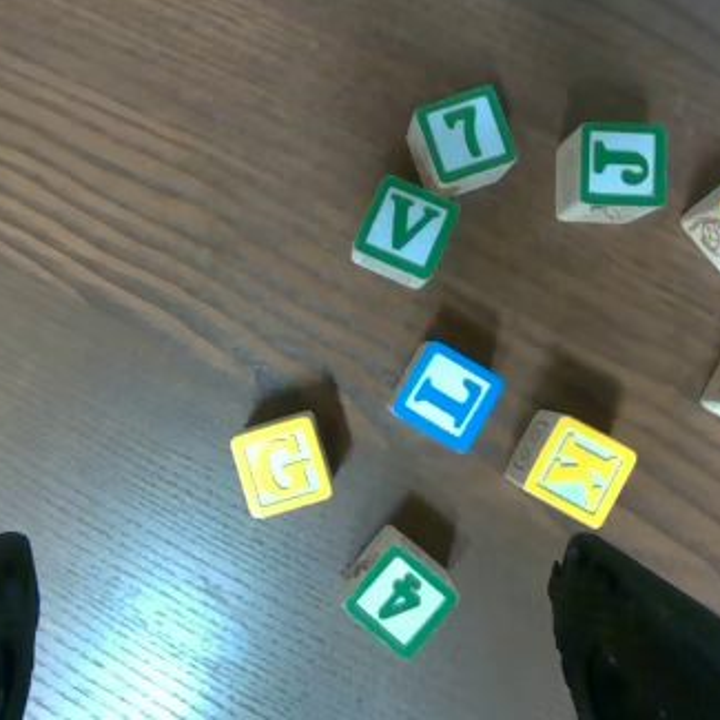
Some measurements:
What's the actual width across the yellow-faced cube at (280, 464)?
3.1 cm
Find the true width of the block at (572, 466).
3.8 cm
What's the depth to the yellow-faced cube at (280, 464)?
25.5 cm
